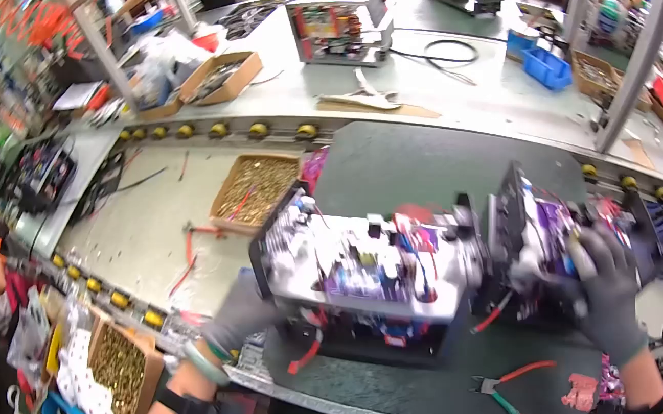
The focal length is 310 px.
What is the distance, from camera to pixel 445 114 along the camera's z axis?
2.329ft

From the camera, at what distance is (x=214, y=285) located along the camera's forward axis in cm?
66.4

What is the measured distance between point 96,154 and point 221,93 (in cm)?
61.2

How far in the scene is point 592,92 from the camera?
1.868ft

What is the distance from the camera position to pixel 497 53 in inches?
34.12

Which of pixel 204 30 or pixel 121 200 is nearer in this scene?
pixel 121 200

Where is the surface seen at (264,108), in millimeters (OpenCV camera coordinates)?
(-193, -284, 858)

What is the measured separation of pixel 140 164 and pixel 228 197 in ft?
1.603

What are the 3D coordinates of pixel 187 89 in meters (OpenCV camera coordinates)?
(-0.496, -0.410, 0.948)

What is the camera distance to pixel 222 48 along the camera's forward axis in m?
1.153

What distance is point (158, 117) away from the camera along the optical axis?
3.124 feet

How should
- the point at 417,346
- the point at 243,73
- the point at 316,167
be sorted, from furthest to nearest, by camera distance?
the point at 243,73, the point at 316,167, the point at 417,346

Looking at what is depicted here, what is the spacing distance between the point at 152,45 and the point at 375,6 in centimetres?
85.1

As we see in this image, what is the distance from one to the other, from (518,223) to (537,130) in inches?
19.64

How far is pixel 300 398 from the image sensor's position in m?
0.423

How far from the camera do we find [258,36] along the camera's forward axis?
1.198 m

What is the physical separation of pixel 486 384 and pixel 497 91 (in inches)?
28.97

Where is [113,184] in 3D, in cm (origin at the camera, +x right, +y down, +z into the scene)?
(-80.6, -9.8, 95.0)

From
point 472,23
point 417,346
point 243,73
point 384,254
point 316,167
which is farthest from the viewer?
point 472,23

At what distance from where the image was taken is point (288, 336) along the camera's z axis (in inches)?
16.62

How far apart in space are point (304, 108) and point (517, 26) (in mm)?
1000
